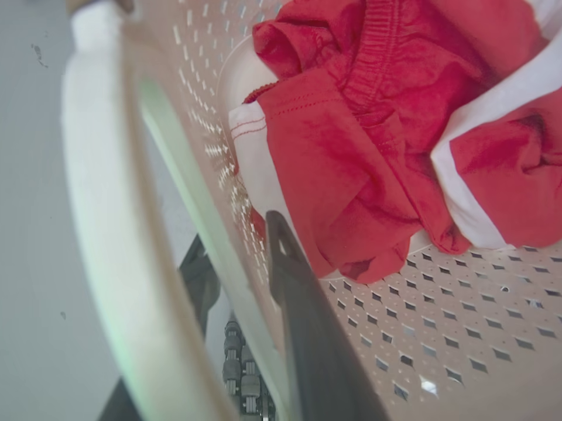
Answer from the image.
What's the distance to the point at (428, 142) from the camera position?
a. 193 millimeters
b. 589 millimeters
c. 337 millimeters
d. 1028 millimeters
a.
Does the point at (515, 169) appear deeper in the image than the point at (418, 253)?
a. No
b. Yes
a.
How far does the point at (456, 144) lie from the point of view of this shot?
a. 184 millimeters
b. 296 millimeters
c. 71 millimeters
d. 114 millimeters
a.
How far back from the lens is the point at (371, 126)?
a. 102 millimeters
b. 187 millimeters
b.
